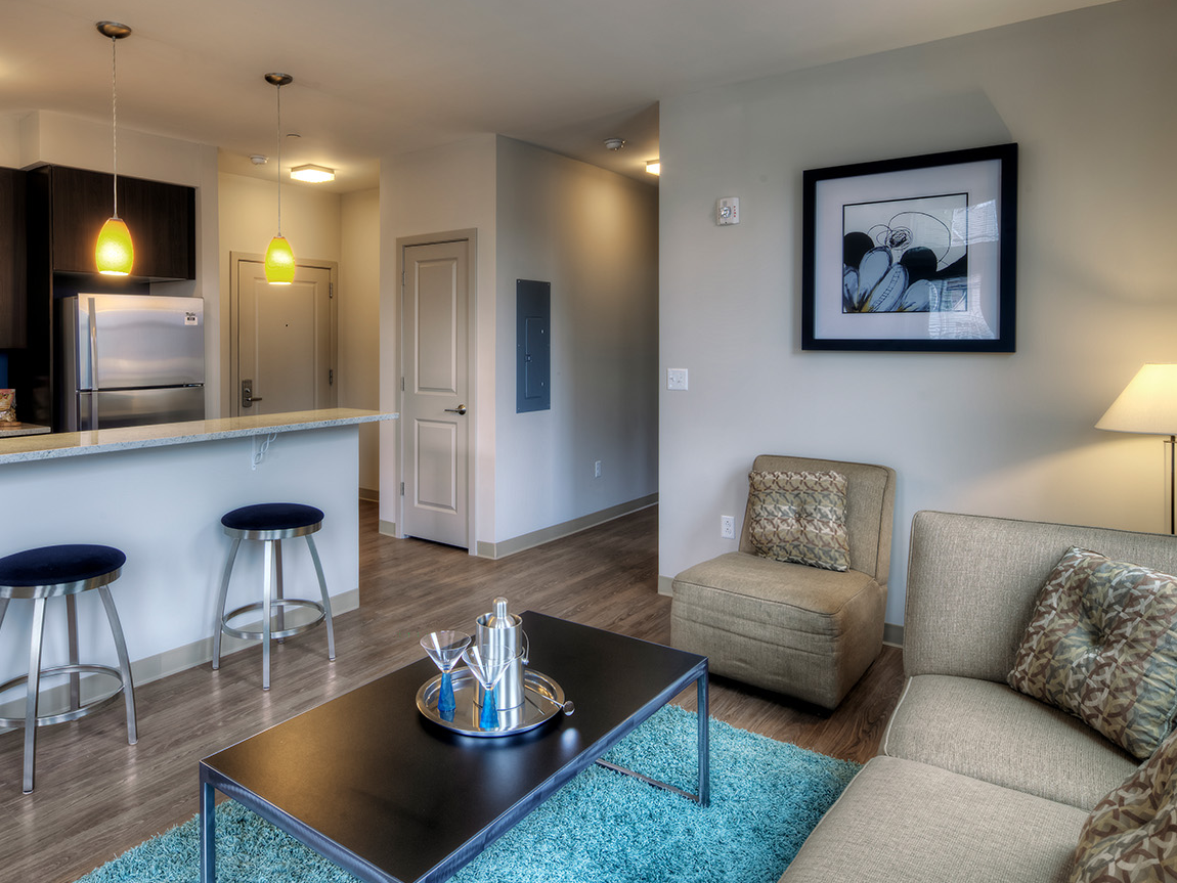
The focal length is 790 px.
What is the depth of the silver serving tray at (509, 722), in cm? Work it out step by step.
Edges: (416, 701), (565, 703)
Real size ≈ 35.5 cm
Apparent size = √((565 − 416)² + (703 − 701)²) = 149 px
Distance = focal length × real size ÷ apparent size = 790 × 35.5 ÷ 149 = 188.2 cm
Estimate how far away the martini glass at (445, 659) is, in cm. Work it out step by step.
Edges: (464, 633), (443, 718)
Real size ≈ 20.6 cm
Apparent size = √((464 − 443)² + (718 − 633)²) = 88 px
Distance = focal length × real size ÷ apparent size = 790 × 20.6 ÷ 88 = 184.9 cm
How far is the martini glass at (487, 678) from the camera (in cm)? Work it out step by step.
Edges: (476, 645), (495, 728)
Real size ≈ 19.9 cm
Apparent size = √((495 − 476)² + (728 − 645)²) = 85 px
Distance = focal length × real size ÷ apparent size = 790 × 19.9 ÷ 85 = 185.0 cm
